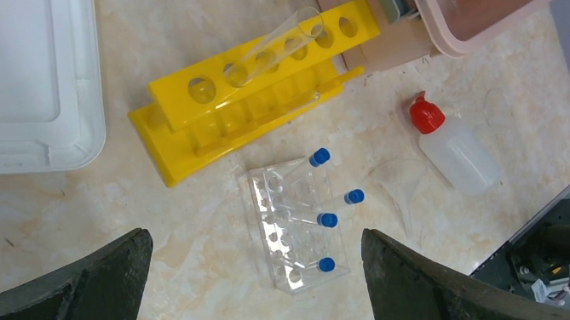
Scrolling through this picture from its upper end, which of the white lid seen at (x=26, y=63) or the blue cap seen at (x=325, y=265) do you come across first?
The white lid.
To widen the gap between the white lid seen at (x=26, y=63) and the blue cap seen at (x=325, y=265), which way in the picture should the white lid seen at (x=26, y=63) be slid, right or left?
Left.
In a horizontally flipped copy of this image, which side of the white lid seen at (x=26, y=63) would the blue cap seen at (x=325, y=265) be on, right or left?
Left.
